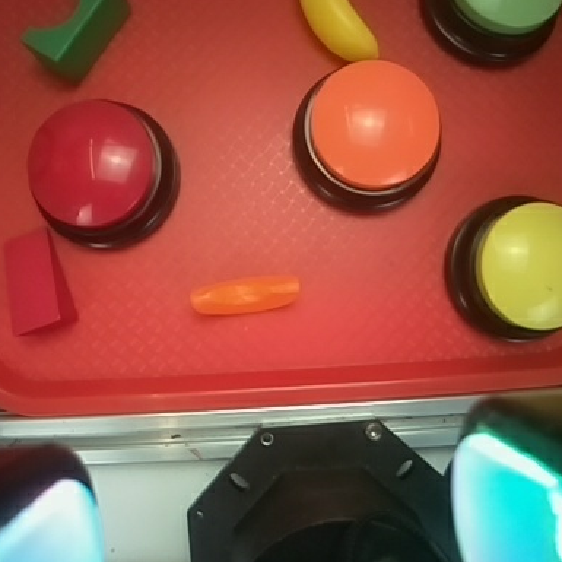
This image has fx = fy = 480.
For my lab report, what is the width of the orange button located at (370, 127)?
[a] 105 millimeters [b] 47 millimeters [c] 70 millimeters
c
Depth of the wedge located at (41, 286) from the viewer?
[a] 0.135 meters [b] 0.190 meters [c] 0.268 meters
c
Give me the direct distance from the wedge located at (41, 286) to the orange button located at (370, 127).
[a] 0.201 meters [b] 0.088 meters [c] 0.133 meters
a
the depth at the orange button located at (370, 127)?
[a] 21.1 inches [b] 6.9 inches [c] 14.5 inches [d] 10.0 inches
d
